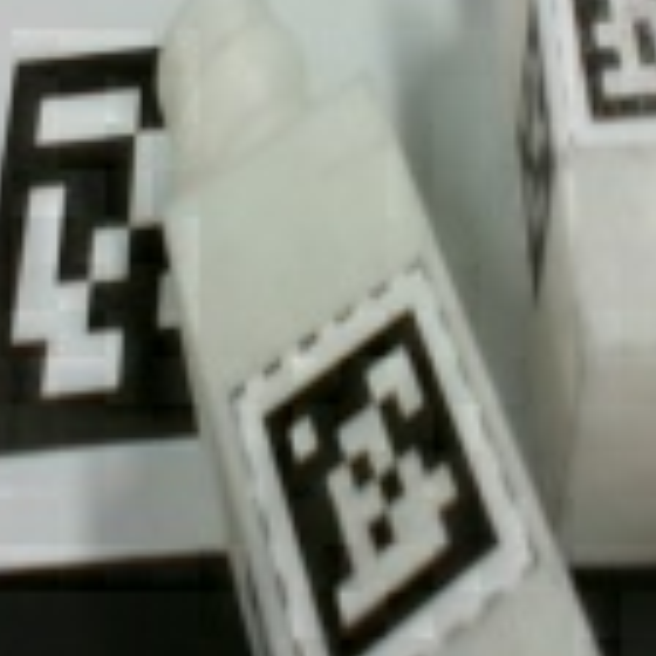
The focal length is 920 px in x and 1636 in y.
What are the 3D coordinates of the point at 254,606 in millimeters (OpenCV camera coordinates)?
(-9, 18, 110)

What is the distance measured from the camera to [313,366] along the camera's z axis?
4.30 inches

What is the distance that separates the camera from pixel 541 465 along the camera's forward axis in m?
0.13

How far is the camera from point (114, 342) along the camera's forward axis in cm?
14.8

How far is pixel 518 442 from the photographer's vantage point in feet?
0.45

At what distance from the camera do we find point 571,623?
97 mm

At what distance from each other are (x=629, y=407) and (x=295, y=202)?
4.3cm

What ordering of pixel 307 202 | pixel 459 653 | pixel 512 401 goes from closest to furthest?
pixel 459 653, pixel 307 202, pixel 512 401

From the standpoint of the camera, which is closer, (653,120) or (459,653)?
(459,653)

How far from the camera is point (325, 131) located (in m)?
0.12

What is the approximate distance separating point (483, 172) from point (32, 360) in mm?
76

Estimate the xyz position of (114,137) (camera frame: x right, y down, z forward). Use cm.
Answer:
(-3.8, -1.9, 16.2)

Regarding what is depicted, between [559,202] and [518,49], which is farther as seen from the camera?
[518,49]

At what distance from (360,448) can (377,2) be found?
0.08m

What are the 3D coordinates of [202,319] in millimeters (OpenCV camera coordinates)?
(-15, -1, 112)

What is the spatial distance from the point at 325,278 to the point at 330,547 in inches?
0.80

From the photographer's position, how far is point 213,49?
13.3 cm

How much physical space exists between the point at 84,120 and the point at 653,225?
9.8 cm

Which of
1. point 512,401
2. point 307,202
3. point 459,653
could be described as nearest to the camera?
point 459,653

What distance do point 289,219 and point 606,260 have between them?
3.9 centimetres

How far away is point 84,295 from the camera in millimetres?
151

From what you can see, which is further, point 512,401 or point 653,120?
point 512,401

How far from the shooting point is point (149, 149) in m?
0.16
